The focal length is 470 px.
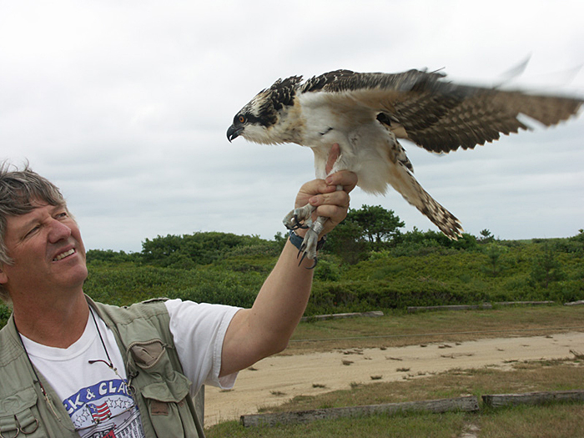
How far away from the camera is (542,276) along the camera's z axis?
16.6 m

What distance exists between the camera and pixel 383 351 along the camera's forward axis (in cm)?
993

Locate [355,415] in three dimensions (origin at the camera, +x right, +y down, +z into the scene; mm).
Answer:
(812, 2505, 5984)

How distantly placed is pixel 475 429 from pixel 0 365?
5.62 meters

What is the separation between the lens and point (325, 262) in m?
19.2

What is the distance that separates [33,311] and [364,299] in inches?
517

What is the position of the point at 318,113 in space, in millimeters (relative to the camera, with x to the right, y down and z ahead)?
(149, -602, 2674)

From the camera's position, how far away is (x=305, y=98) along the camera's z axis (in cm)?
270

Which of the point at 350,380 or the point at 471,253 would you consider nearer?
the point at 350,380

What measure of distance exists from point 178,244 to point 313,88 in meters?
20.7

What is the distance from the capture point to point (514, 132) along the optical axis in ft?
7.34

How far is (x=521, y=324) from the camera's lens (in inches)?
488

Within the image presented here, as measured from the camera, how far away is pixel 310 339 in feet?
35.4

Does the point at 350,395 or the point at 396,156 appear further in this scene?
the point at 350,395

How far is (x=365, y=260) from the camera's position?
2147 cm

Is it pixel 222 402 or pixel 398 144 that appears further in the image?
pixel 222 402

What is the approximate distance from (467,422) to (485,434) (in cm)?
38

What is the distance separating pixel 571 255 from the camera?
20.6m

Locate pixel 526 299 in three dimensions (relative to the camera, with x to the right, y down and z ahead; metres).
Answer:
(7.78, 2.66, 15.64)

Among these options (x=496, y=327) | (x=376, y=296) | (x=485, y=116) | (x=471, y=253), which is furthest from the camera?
(x=471, y=253)

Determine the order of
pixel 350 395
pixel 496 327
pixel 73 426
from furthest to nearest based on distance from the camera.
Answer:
pixel 496 327 → pixel 350 395 → pixel 73 426

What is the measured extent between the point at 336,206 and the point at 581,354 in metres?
9.43

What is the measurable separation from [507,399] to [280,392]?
10.9ft
